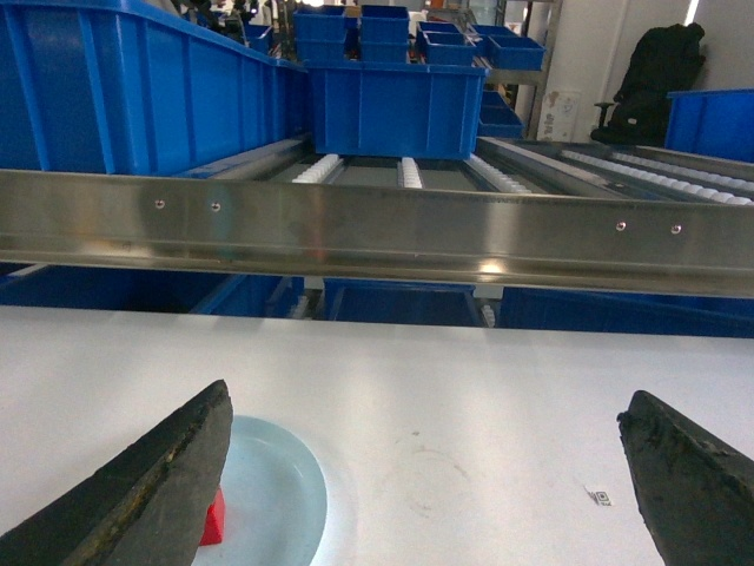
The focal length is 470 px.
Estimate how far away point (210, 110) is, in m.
0.64
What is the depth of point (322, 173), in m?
0.74
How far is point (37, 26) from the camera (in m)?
0.42
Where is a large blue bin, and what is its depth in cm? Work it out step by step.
Pixel: (438, 97)
Opposite edges: (314, 106), (478, 114)
Size in pixels = sqrt((478 - 314)^2 + (114 - 106)^2) = 164 px
Real size: about 32.3 cm
Distance = focal length * real size / size in pixels = 470 * 32.3 / 164 = 92.6 cm
